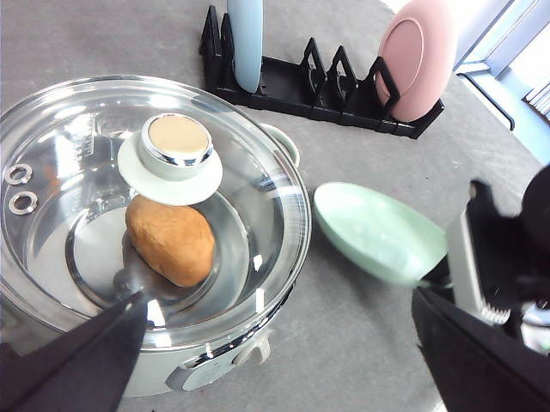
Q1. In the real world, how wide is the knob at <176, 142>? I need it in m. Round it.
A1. 0.06

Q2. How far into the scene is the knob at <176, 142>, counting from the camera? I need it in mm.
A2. 258

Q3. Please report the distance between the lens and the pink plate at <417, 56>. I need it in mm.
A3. 616

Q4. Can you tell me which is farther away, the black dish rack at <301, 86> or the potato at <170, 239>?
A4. black dish rack

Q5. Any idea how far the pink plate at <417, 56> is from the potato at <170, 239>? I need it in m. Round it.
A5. 0.50

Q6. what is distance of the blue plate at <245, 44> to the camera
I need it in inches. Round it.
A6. 19

